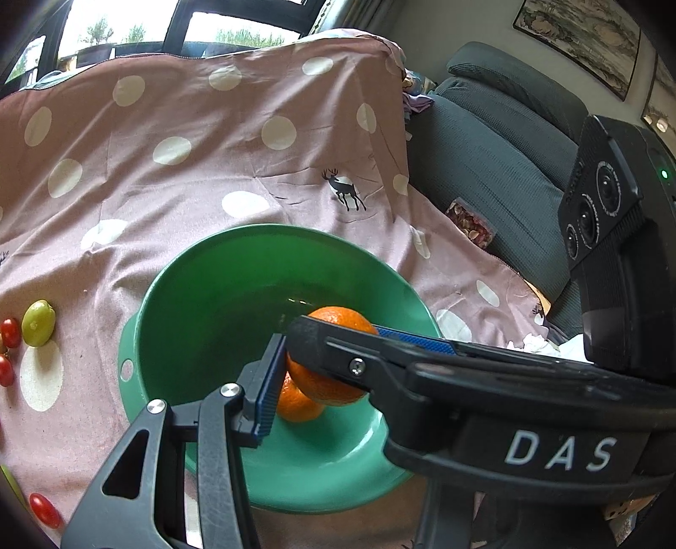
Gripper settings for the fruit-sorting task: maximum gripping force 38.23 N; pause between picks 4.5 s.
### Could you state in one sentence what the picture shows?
The picture shows a mechanical gripper handling an orange fruit at a green basin set on a spotted pink cloth.

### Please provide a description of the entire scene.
A black gripper holds a round orange fruit over a green basin, in which another orange fruit is visible. The basin rests on a pink cloth with pale spots, and small red and green fruits lie to the left. A dark sofa, framed artwork and windows appear in the background.

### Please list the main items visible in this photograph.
Basin, oranges, small fruits, spotted cloth, sofa, gripper.

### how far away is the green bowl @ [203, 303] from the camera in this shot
Approximately 7.3 inches.

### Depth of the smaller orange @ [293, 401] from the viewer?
Roughly 6.3 inches.

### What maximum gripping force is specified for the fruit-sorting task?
The specified maximum gripping force is 38.23 N.

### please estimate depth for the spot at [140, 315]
Approximately 4.4 inches.

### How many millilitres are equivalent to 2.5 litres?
A volume of 2.5 litres is equivalent to 2,500 millilitres.

